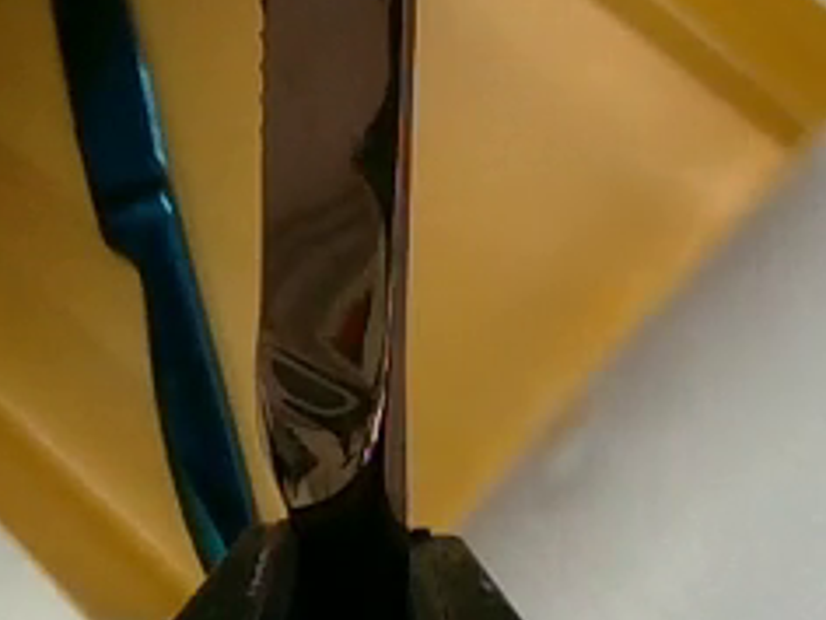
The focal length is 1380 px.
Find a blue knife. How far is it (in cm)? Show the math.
Position in the image: (110, 89)
Edges: (85, 177), (167, 157)
Size in the image = √((167 − 85)² + (177 − 157)²) = 84 px
Real size ≈ 2.1 cm
Distance from the camera = focal length × real size ÷ size in the image = 1380 × 2.1 ÷ 84 = 34.5 cm
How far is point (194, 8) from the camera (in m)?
0.338
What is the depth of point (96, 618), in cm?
32.6
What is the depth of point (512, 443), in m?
0.325
